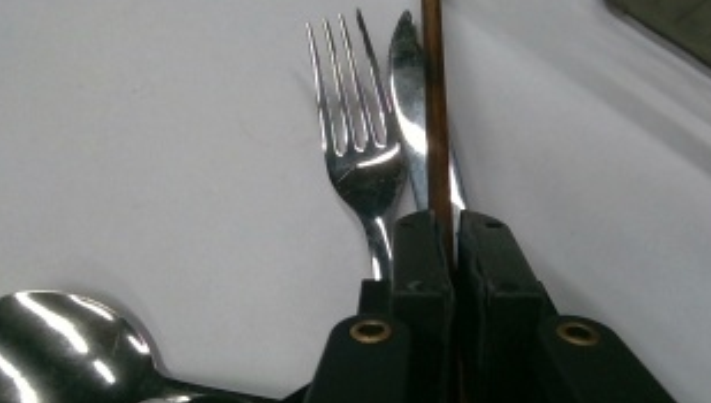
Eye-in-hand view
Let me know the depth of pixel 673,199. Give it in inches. 5.3 inches.
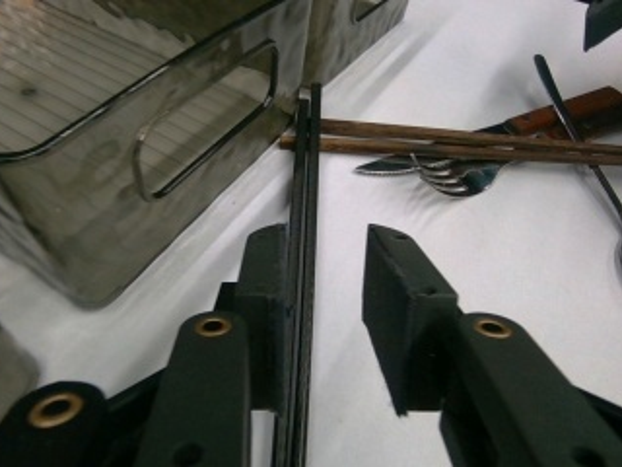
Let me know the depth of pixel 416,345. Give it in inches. 3.0 inches.
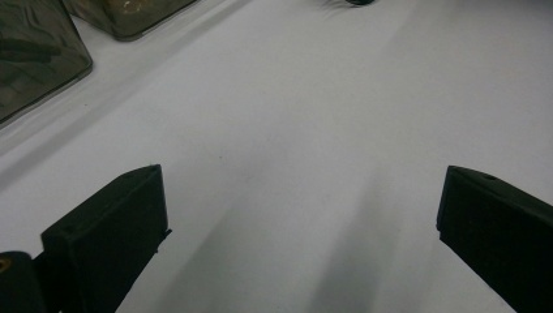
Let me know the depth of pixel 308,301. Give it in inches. 4.2 inches.
